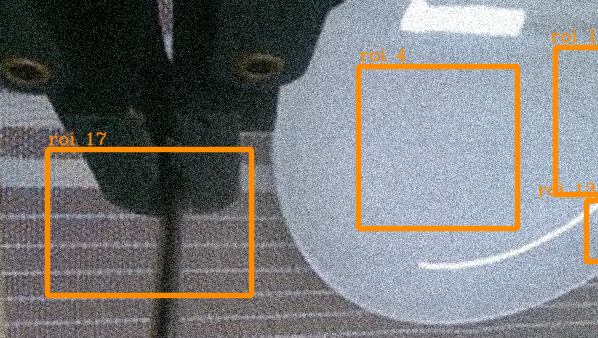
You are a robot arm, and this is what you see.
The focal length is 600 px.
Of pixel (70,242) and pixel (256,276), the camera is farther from pixel (256,276).
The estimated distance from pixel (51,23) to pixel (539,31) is 0.21 metres.
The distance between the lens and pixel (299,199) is 0.22 metres.
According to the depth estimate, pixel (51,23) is 0.06 metres from the camera.
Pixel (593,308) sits 0.33 metres from the camera.
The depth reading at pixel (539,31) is 0.23 metres.
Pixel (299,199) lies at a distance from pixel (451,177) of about 0.07 metres.
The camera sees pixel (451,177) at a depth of 0.25 metres.
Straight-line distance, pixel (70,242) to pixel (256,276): 0.08 metres.
